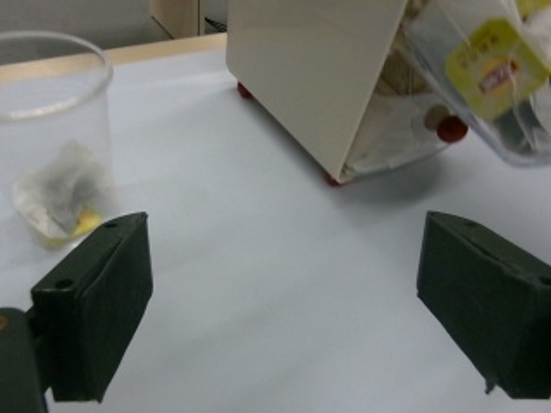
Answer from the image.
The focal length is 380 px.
- point column 169, row 26 minus point column 204, row 133 depth (inches): 60.6
- distance point column 360, row 33 to point column 353, row 339 (inches): 6.2
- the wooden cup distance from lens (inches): No wooden cup visible
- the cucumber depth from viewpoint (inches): No cucumber in view
